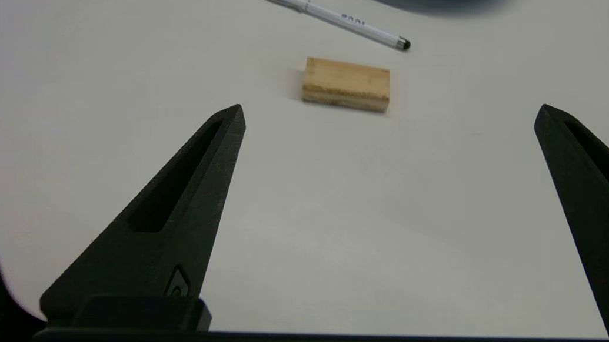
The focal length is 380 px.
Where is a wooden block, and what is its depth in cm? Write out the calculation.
Pixel: (340, 83)
Edges: (304, 78), (389, 91)
Size in pixels = sqrt((389 - 304)^2 + (91 - 78)^2) = 86 px
Physical size ≈ 5.7 cm
Distance from the camera = focal length * physical size / size in pixels = 380 * 5.7 / 86 = 25.2 cm
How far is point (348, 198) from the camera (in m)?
0.217
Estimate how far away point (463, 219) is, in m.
0.221
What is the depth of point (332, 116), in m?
0.253
